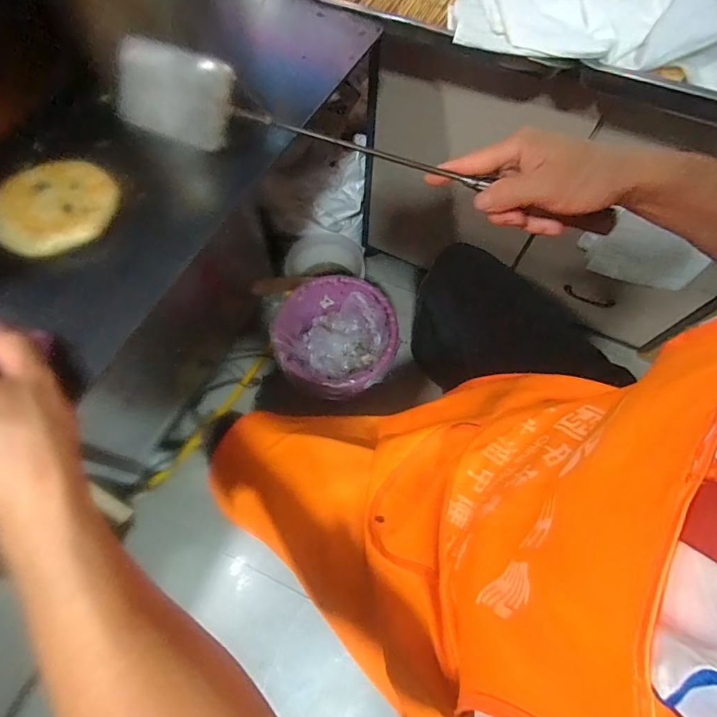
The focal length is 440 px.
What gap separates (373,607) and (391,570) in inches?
1.75

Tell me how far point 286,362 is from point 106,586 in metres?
0.65

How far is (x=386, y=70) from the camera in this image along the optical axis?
2.407ft

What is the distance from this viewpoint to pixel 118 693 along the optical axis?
9.53 inches

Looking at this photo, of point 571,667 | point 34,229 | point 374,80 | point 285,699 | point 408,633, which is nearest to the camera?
point 571,667

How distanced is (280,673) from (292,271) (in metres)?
0.92

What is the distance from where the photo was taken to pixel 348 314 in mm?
1028

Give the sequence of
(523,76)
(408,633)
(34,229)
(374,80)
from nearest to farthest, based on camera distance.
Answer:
(34,229)
(408,633)
(523,76)
(374,80)

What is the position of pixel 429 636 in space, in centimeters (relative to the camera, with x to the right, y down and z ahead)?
(6.5, 25.9, 44.3)

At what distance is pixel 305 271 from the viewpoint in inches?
47.42

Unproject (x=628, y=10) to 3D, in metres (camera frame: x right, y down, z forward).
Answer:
(0.334, -0.432, 0.506)

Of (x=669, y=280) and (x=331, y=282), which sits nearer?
(x=669, y=280)

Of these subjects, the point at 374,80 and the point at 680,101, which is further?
the point at 374,80

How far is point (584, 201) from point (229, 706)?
0.41m

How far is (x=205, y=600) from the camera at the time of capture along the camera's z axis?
1.00m

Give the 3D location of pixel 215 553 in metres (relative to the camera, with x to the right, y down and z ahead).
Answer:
(-0.332, 0.441, 1.043)

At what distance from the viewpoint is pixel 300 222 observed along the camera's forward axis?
1.13m

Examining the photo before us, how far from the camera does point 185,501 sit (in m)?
1.06

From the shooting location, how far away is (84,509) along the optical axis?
0.28 metres

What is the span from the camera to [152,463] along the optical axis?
103.7cm

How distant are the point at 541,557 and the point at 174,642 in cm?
22.0

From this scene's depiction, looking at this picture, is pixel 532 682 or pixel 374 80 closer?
pixel 532 682

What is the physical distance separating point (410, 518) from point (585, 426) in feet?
0.68
